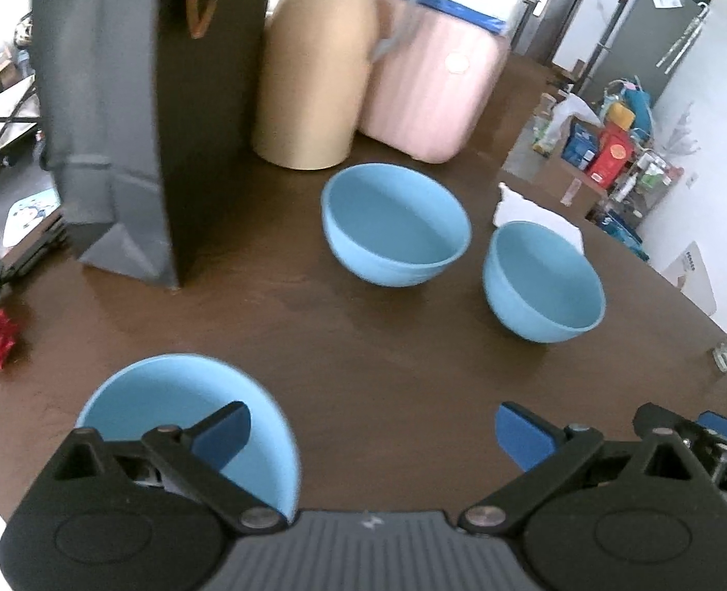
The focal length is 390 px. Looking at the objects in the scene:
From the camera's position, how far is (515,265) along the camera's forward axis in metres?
0.436

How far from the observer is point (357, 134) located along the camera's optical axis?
573mm

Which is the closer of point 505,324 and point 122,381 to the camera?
point 122,381

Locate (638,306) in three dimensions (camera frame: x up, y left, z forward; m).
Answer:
(-0.013, -0.443, 0.507)

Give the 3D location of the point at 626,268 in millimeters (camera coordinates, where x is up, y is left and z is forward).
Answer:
(52, -455, 557)

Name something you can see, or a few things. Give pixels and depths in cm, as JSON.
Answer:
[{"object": "tan jug", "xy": [319, 74], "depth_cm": 38.4}, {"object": "table", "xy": [377, 337], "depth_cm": 36.5}, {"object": "dark paper bag", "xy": [139, 122], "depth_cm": 20.4}, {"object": "pink case", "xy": [427, 85], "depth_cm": 45.7}]

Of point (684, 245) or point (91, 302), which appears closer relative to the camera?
point (91, 302)

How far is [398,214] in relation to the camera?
0.439 metres

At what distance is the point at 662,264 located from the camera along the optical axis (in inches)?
54.79

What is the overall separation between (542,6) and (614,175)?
3221 millimetres

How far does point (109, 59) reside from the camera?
174mm

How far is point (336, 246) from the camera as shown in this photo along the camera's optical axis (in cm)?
35.6

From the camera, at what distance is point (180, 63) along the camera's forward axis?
0.663 feet

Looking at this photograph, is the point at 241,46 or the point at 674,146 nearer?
the point at 241,46

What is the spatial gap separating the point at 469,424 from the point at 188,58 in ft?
1.241

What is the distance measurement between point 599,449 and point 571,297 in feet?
1.276

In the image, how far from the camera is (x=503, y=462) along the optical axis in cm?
31.4

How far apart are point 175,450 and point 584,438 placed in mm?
103
